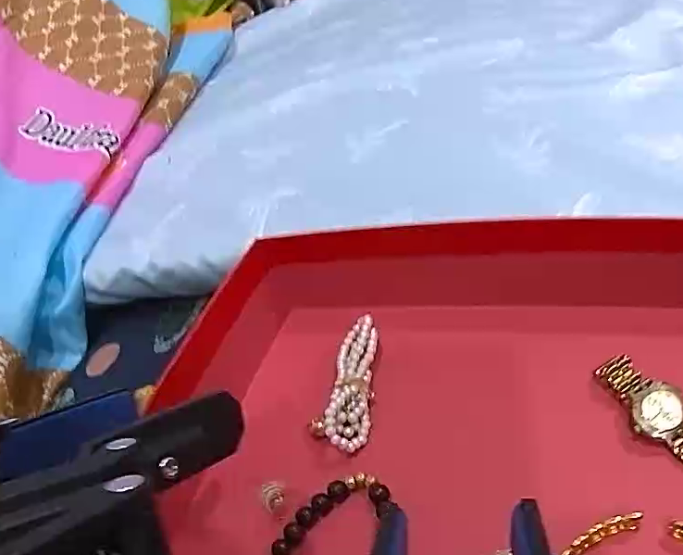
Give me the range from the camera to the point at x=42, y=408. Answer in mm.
It's 359 mm away.

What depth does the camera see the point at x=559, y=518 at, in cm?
Approximately 17.2 cm.

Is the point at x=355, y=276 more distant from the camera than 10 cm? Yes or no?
yes

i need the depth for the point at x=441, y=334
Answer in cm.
25.9 cm or so.

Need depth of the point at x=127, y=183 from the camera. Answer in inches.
Approximately 17.9 in.

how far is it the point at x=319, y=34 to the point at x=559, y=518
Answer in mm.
Roughly 608 mm.

